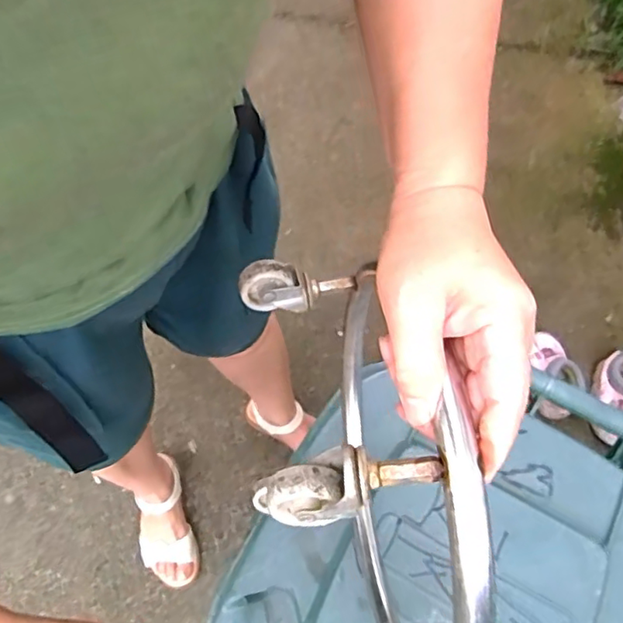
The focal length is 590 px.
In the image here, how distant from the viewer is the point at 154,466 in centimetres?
93.0

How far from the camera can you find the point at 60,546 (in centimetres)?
103.6

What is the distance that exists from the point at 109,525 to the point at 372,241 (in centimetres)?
76.4

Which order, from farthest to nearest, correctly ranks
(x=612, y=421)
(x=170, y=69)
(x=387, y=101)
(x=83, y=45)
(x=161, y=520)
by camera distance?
1. (x=161, y=520)
2. (x=612, y=421)
3. (x=387, y=101)
4. (x=170, y=69)
5. (x=83, y=45)

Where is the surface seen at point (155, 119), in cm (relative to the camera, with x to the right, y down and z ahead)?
(-5.6, -6.8, 21.8)

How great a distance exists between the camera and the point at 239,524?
3.356 ft

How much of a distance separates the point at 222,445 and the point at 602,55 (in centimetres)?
139.7

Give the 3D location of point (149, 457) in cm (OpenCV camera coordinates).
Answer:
(-25.7, 23.4, 91.8)

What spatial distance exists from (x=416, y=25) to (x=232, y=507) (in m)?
0.91

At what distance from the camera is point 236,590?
52.1 cm

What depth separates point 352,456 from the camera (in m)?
0.26

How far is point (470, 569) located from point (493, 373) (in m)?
0.09

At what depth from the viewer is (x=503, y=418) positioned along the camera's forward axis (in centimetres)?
26.1

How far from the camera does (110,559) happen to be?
100.4 cm

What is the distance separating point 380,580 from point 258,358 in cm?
45.3

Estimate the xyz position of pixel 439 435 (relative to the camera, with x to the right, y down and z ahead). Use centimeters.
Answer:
(5.9, 5.8, 27.3)

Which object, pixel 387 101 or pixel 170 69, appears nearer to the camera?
pixel 170 69

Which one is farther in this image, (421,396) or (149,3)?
(421,396)

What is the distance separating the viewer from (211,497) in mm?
1058

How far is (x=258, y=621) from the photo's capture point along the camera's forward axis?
0.49 metres

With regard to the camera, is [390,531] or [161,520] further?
[161,520]

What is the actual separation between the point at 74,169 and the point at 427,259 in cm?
15.0

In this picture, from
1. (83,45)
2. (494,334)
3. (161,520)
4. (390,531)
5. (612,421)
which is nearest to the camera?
(83,45)
